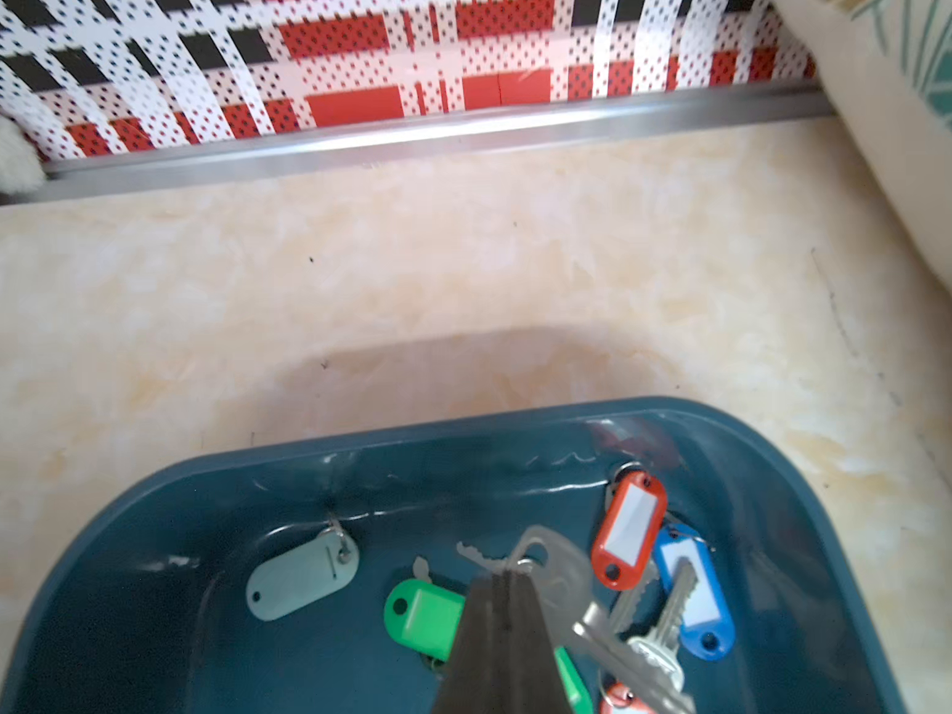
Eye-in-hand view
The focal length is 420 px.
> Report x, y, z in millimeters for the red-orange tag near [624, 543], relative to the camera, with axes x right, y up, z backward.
(55, -73, -180)
